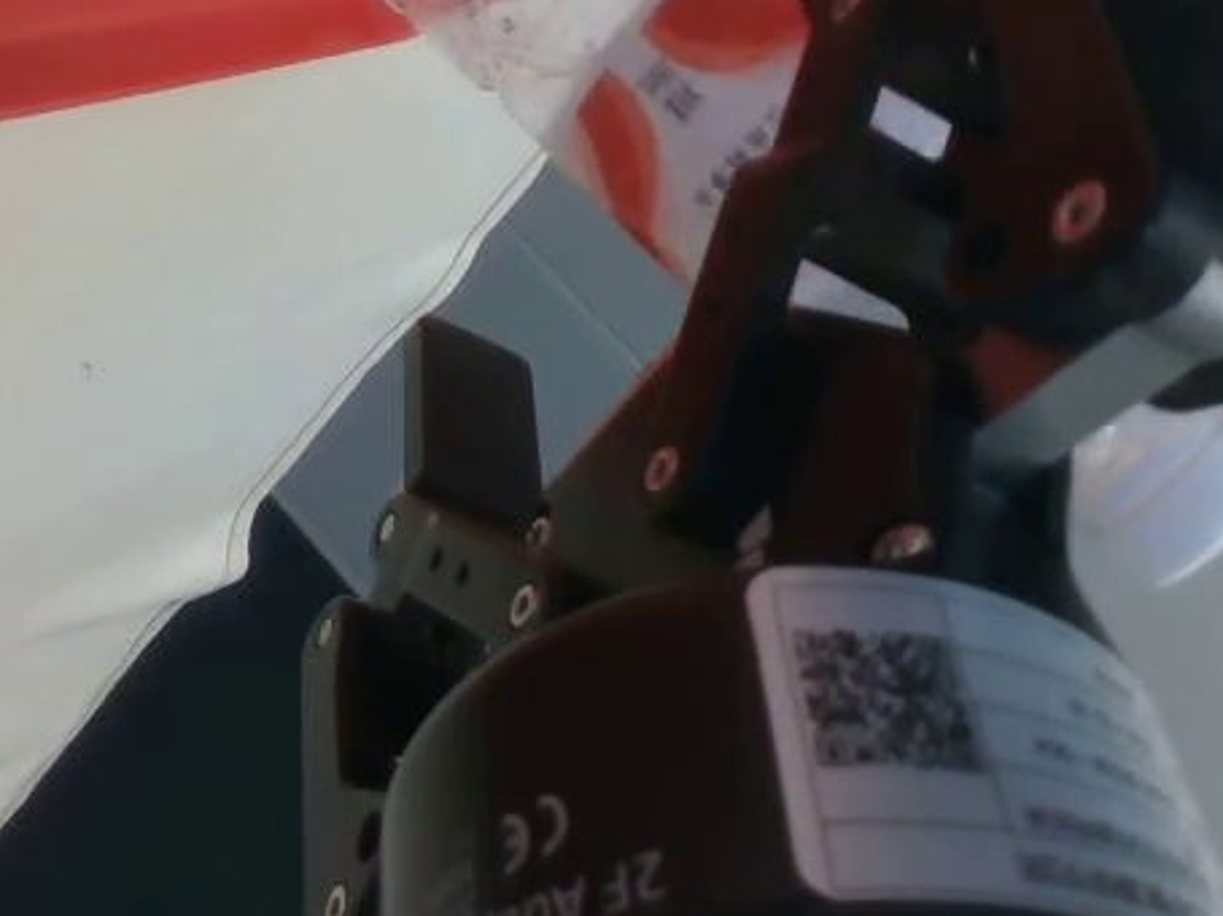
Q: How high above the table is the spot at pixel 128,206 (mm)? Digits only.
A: 0
